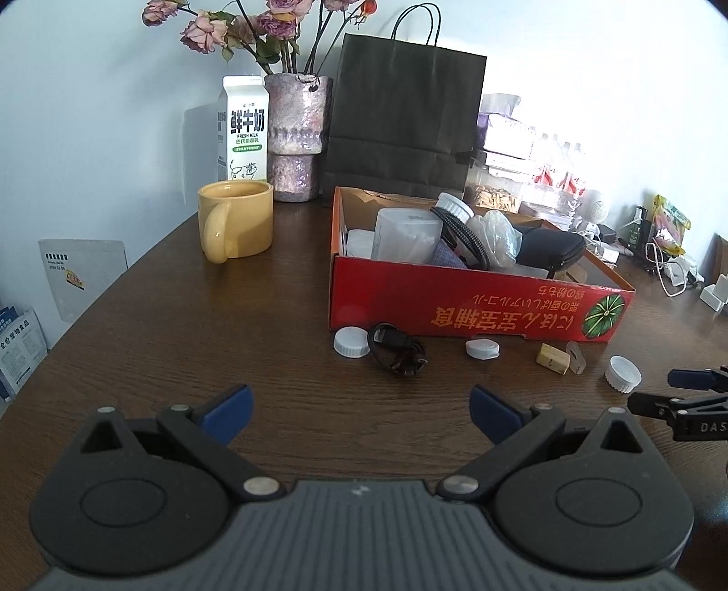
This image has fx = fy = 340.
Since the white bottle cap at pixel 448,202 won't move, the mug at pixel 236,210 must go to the right in the image to meet it.
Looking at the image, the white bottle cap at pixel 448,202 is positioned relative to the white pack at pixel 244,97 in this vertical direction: down.
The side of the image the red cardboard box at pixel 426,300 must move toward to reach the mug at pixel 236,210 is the left.
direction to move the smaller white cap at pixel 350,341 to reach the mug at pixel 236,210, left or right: left
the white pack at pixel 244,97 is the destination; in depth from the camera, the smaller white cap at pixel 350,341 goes farther
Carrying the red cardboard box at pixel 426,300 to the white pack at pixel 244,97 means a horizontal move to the left in the frame.
